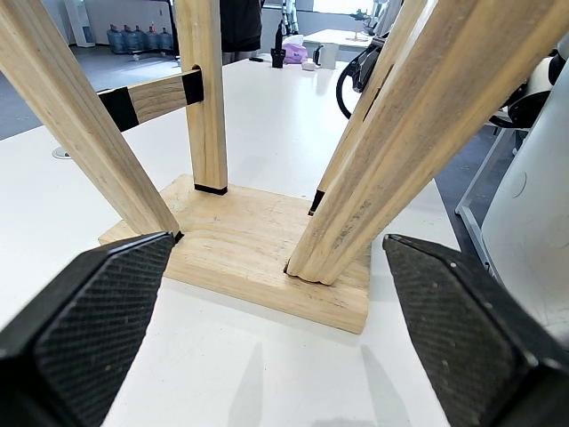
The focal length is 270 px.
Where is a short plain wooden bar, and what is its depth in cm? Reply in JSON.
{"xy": [453, 77], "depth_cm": 9.1}
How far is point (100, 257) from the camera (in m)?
0.066
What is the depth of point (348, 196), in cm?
13.9
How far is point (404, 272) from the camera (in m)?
0.086
